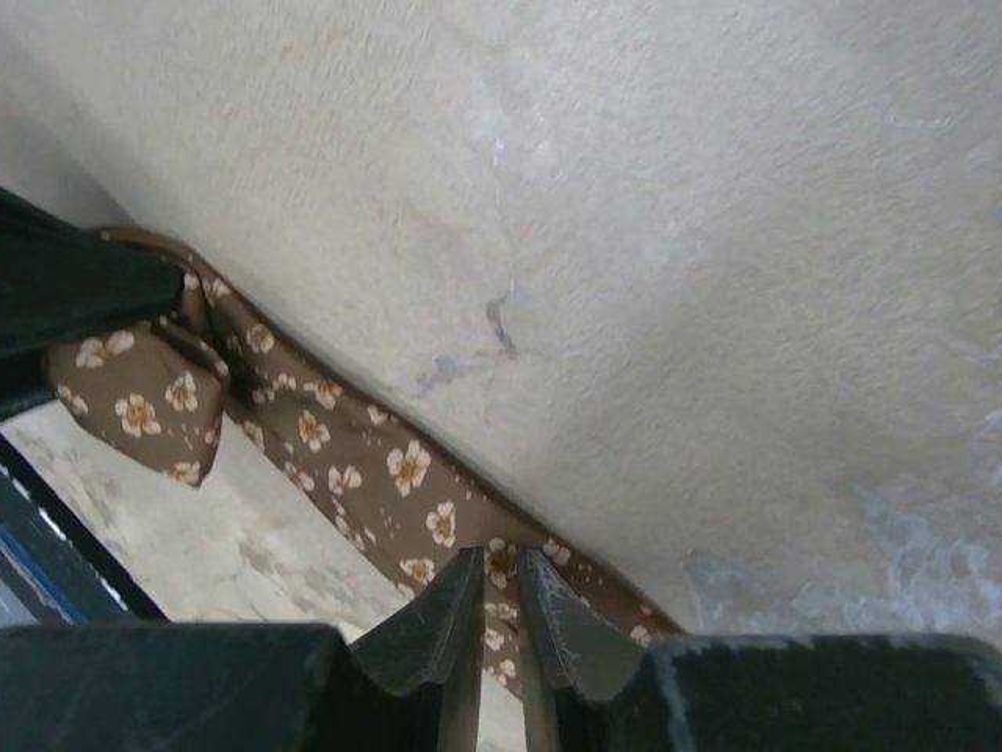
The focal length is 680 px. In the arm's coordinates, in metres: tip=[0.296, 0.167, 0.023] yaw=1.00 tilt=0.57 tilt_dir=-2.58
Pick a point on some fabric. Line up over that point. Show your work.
Fabric: at (151, 379)
Where the gripper would land: (526, 516)
Error right in the picture ≈ -0.089 m
Error up in the picture ≈ 0.025 m
Picture right, in the arm's axes = (cos(yaw), sin(yaw)) = (cos(1.00), sin(1.00)) = (0.540, 0.841)
Picture up, in the arm's axes = (-sin(yaw), cos(yaw)) = (-0.841, 0.540)
Move = error right × picture right + error up × picture up = -0.089 × (0.540, 0.841) + 0.025 × (-0.841, 0.540) = (-0.069, -0.061) m
Target = tip + move = (0.296, 0.167) + (-0.069, -0.061) = (0.227, 0.106) m
Length of the move = √((-0.069)² + (-0.061)²) = 0.092 m
Lined up before the move (within 0.02 m)? 0.092 ≥ 0.02, so no
